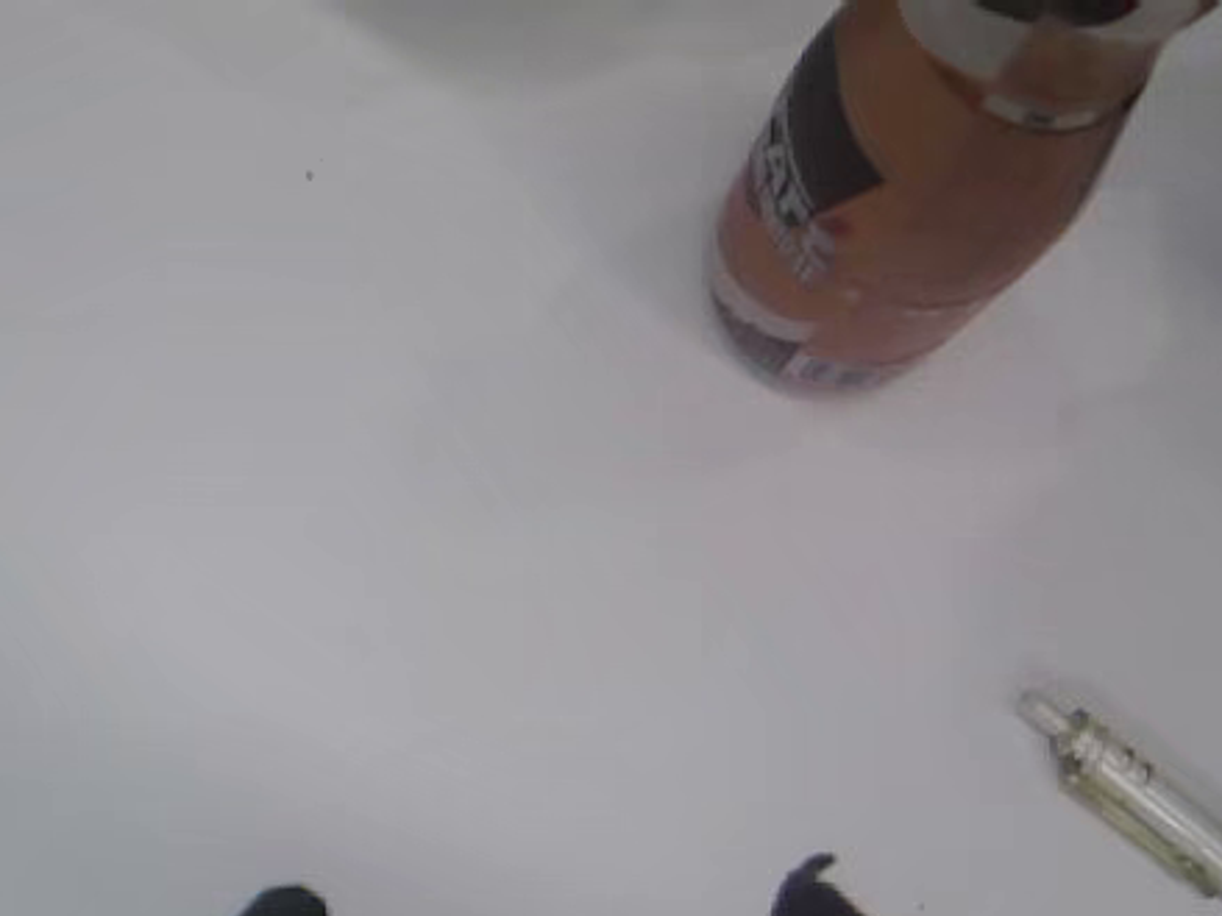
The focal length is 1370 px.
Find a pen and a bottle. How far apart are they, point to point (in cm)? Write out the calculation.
Pen: pixel (1100, 767), depth ≈ 29.8 cm
Bottle: pixel (942, 132), depth ≈ 21.7 cm
Gap in the image plane ≈ 12.4 cm
Depth gap = 29.8 − 21.7 = 8.1 cm
Straight-line distance = √(gap in the image plane² + depth gap²) = √(12.4² + 8.1²) = 14.8 cm
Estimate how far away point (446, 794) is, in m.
0.292
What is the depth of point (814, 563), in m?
0.308
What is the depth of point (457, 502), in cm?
30.1
